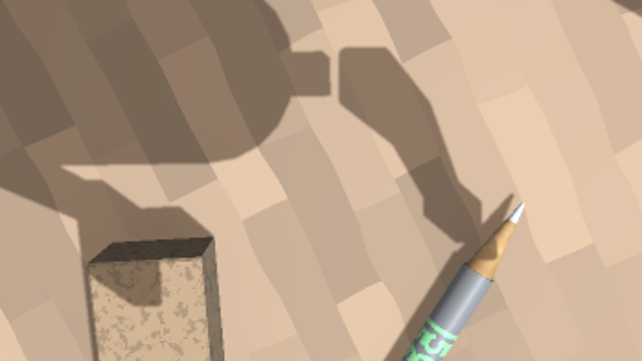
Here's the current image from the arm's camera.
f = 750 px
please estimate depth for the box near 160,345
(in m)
Approximately 0.21 m.
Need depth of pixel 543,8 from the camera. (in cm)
Approximately 22 cm.
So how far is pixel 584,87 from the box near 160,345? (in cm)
Approximately 14 cm.
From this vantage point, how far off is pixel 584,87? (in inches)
Approximately 9 in.
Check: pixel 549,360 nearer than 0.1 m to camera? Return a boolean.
False
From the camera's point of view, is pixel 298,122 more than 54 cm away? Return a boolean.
False
